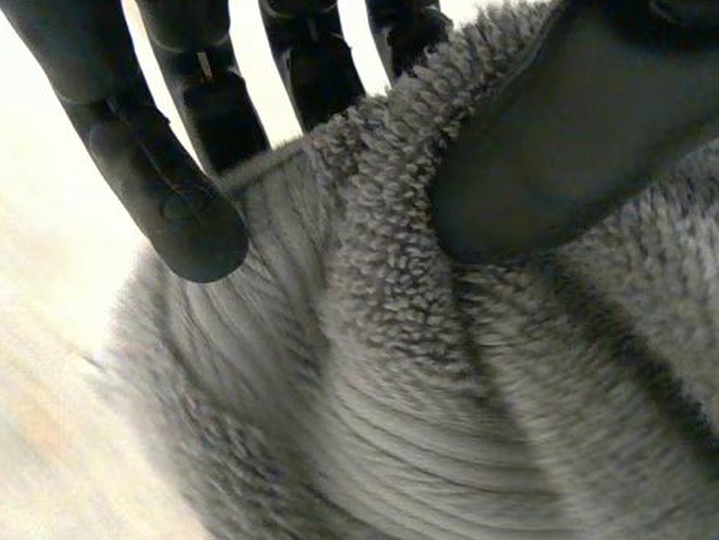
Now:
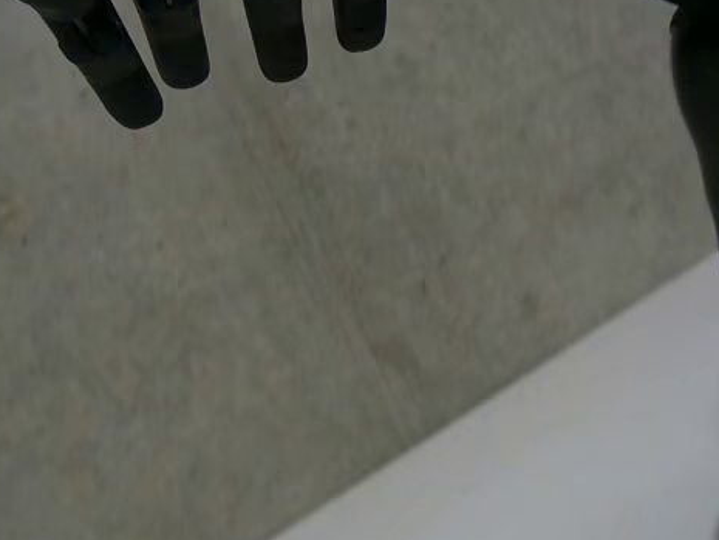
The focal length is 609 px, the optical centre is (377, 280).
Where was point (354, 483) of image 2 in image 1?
out of view
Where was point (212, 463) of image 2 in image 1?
out of view
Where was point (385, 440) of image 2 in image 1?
out of view
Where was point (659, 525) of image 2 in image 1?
out of view
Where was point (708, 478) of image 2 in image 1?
out of view
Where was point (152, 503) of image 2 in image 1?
out of view
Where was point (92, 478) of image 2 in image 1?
out of view
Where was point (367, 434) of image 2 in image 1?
out of view
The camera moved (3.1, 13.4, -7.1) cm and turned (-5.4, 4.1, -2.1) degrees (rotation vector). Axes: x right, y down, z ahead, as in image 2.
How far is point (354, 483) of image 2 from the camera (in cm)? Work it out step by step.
Same point in image 1: out of view, so can't triangulate
Depth ≈ 63.5 cm
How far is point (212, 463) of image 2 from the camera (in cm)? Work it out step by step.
Same point in image 1: out of view, so can't triangulate
Depth ≈ 59.8 cm
